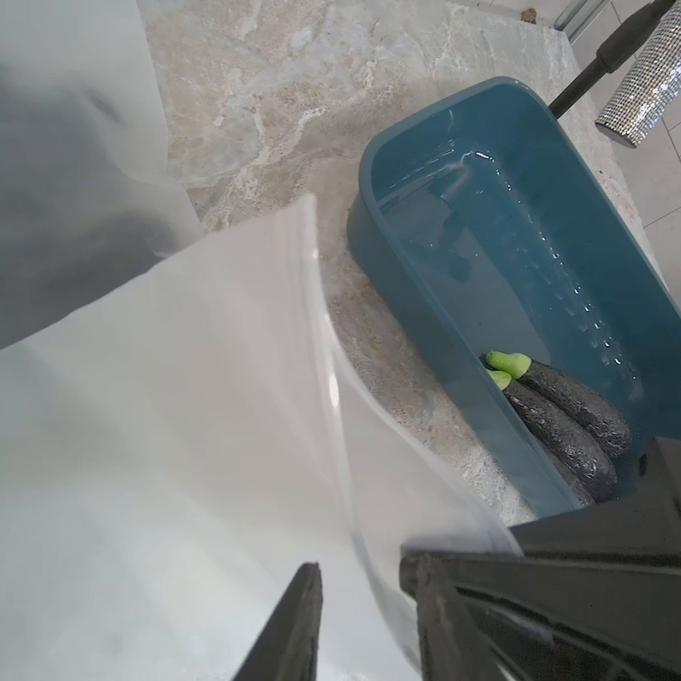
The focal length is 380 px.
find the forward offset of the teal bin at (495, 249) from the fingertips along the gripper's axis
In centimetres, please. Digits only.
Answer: 32.1
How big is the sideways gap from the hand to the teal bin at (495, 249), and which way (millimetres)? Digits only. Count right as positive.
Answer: +123
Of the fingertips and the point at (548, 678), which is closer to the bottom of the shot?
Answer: the point at (548, 678)
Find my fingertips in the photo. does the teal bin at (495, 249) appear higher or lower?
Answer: higher
